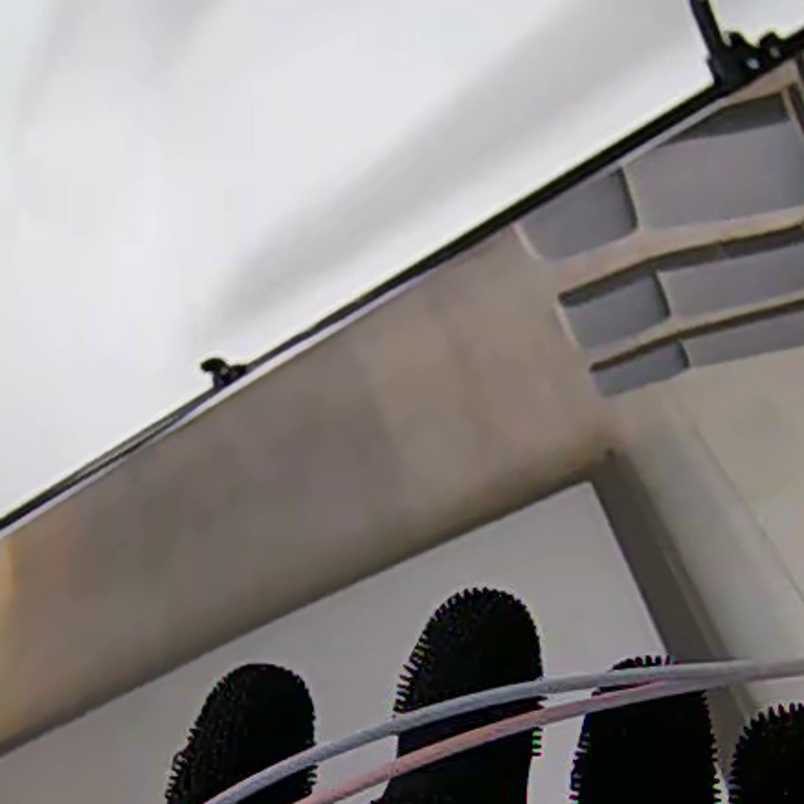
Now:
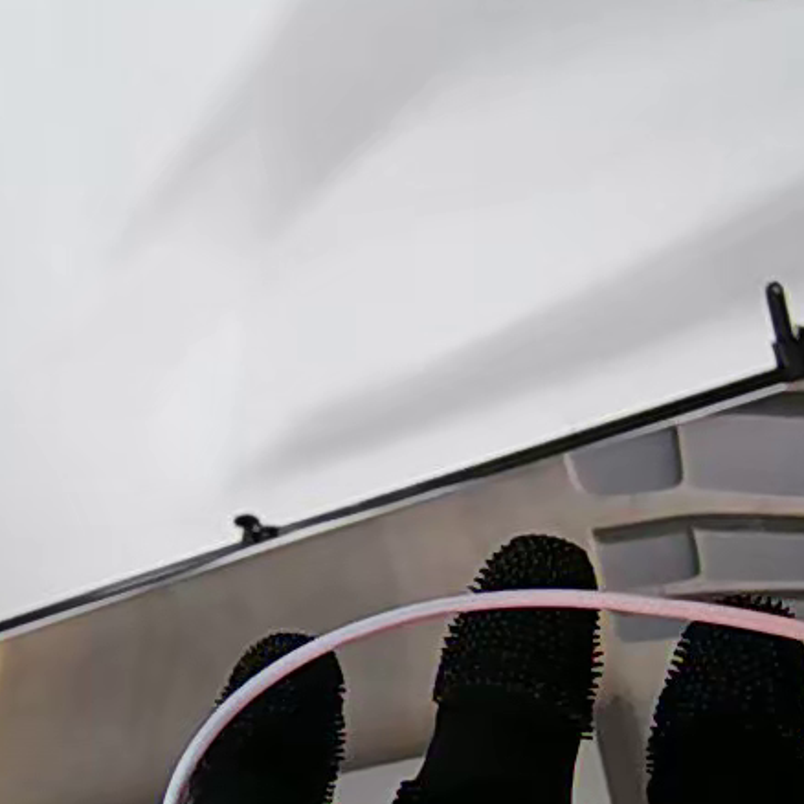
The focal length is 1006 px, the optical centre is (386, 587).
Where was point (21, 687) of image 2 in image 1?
[33, 577]
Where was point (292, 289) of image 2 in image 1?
[205, 123]
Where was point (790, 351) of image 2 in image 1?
[724, 61]
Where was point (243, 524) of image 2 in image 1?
[211, 368]
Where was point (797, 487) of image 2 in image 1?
[754, 204]
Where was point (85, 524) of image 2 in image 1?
[57, 416]
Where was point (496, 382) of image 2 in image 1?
[434, 178]
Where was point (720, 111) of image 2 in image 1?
out of view
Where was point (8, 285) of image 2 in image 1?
out of view
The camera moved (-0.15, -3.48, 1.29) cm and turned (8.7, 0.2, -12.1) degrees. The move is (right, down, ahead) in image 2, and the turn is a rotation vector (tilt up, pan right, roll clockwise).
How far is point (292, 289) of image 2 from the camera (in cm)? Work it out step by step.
In image 1: (205, 123)
Lens distortion: small
Without the rotation = (205, 123) rotated by (-8.7, -0.2, 12.1) degrees = (292, 270)
Shift in y = 270 - 289 = -19 px
Pixels from centre = 270 - 587 = -317 px
Depth = (focal length * move down - pixels from centre * move ahead) / shift = (1006 * (-3.48) - (-317) * 1.29) / (-19) = (-3500.88 - (-408.93)) / (-19) = -3091.95 / (-19) = 162.7 cm
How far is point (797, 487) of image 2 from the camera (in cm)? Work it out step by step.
In image 1: (754, 204)
Lens distortion: small
Without the rotation = (754, 204) rotated by (-8.7, -0.2, 12.1) degrees = (790, 450)
Shift in y = 450 - 487 = -37 px
Pixels from centre = 450 - 587 = -137 px
Depth = (focal length * move down - pixels from centre * move ahead) / shift = (1006 * (-3.48) - (-137) * 1.29) / (-37) = (-3500.88 - (-176.73)) / (-37) = -3324.15 / (-37) = 89.8 cm
